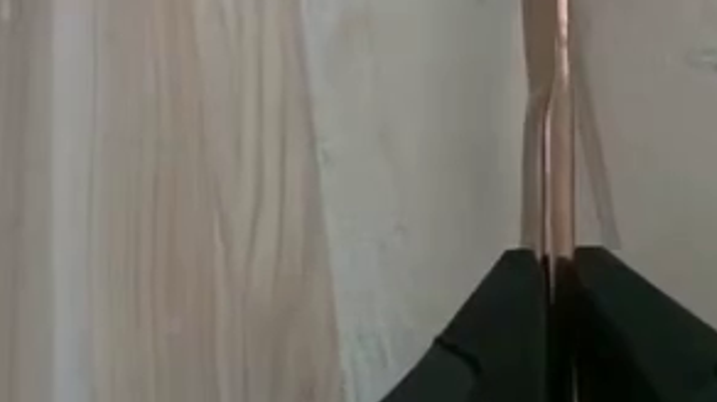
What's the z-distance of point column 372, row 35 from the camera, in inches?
5.5
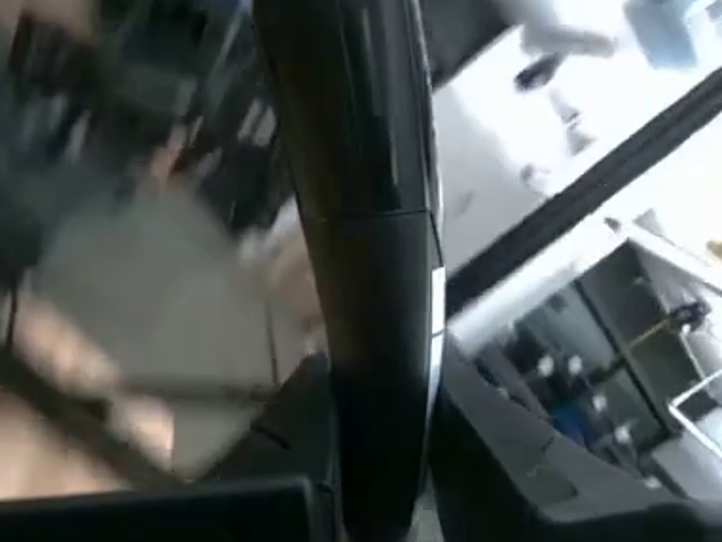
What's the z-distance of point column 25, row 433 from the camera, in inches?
25.1
